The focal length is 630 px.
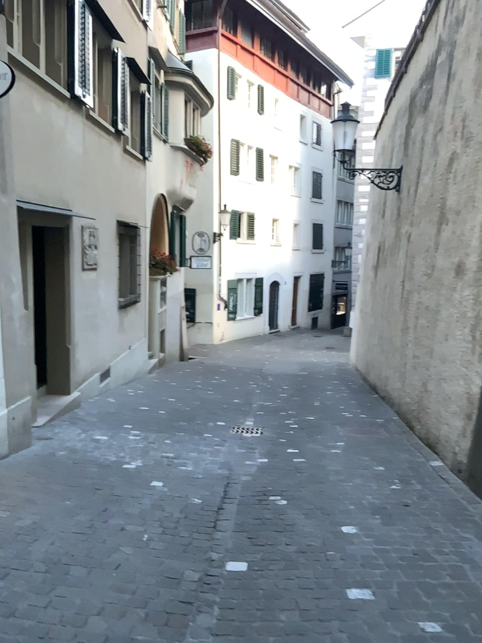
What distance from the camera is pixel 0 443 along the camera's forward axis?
473cm

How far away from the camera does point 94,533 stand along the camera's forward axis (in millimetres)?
3414

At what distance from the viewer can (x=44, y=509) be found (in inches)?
147

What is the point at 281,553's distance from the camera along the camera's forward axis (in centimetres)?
326

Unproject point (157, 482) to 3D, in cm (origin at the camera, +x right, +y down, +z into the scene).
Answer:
(-60, 115, 446)

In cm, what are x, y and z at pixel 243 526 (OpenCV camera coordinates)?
(1, 120, 365)

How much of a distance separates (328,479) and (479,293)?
1.77m

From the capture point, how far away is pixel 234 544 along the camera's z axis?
3376 millimetres

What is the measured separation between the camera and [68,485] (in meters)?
4.22

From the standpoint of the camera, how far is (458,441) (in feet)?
15.1

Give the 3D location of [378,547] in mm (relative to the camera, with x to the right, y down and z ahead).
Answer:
(734, 1202, 3334)

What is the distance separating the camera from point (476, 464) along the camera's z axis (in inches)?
170

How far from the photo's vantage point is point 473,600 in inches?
108
